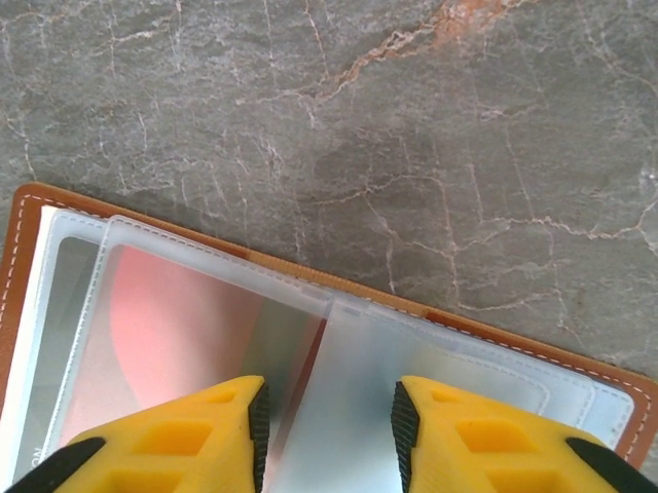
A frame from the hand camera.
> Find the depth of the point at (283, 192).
93 millimeters
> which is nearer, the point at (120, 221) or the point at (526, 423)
The point at (526, 423)
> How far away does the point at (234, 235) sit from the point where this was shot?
96 millimeters
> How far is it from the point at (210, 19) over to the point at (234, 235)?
49 millimeters
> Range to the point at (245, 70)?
89 millimeters
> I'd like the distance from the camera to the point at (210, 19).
88 millimeters
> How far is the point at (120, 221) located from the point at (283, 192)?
39 millimeters
